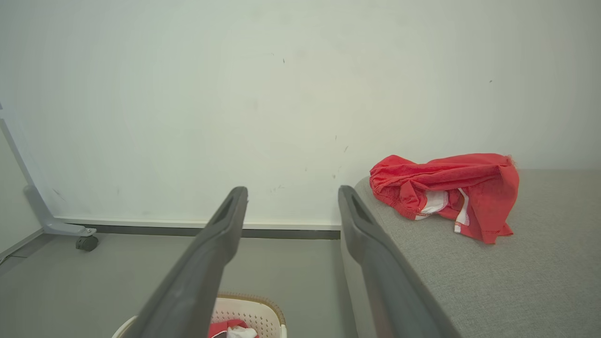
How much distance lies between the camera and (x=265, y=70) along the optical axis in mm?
601

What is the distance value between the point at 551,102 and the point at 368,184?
58.4 cm

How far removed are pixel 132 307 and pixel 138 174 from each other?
410 millimetres

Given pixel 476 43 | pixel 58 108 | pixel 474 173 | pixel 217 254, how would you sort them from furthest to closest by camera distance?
pixel 58 108
pixel 476 43
pixel 474 173
pixel 217 254

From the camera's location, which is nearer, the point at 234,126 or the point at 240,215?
the point at 240,215

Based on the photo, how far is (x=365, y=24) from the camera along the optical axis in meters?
0.544

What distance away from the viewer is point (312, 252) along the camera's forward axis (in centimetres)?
77.1

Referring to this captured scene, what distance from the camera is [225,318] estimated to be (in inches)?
19.61

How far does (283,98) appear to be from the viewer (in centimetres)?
63.0

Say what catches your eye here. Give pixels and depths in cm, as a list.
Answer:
- striped garment [446,192]: 37.4 cm
- sofa [493,281]: 25.9 cm

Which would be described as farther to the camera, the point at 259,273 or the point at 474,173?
the point at 259,273

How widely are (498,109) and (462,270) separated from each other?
1.875 ft

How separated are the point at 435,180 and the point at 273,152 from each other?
0.459 meters

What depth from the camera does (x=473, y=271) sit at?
276mm

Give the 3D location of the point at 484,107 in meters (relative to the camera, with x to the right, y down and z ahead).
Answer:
(0.505, -0.219, 0.609)

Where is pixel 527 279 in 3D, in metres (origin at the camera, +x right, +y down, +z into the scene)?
(0.265, 0.108, 0.252)

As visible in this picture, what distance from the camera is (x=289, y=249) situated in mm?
785

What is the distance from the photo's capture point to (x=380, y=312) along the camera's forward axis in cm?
6.6
